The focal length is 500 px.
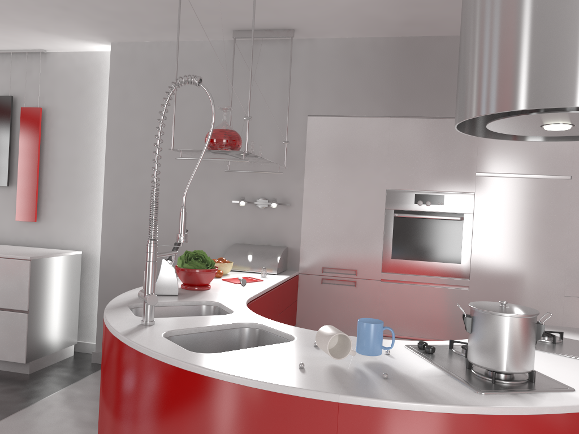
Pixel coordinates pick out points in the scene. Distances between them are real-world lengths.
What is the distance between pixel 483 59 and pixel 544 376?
3.16ft

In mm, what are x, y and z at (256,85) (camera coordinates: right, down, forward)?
(-232, -944, 3586)

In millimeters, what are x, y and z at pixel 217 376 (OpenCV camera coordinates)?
(-196, 435, 1365)

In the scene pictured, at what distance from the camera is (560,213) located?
10.9 feet

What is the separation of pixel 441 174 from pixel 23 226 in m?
3.59

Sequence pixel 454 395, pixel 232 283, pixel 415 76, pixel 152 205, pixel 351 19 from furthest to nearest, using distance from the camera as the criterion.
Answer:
pixel 415 76
pixel 351 19
pixel 232 283
pixel 152 205
pixel 454 395

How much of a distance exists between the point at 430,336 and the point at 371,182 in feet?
3.80

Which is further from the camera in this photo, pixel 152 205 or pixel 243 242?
pixel 243 242

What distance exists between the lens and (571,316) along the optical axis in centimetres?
332

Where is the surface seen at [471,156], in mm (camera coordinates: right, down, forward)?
(1254, -414, 3449)

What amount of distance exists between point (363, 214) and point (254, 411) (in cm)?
244

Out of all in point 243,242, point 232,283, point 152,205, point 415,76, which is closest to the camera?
point 152,205

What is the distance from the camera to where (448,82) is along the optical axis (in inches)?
137

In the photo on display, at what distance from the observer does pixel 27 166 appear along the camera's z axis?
440 cm

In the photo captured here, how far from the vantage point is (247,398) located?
1.32 metres

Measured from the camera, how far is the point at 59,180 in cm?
440

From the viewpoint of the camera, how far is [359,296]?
362 centimetres

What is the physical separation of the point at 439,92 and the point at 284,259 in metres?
1.61

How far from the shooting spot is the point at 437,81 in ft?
11.5

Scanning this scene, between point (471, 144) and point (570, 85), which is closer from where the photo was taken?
point (570, 85)

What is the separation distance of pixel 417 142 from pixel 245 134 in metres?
1.27

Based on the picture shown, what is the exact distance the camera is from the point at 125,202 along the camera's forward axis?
402 centimetres
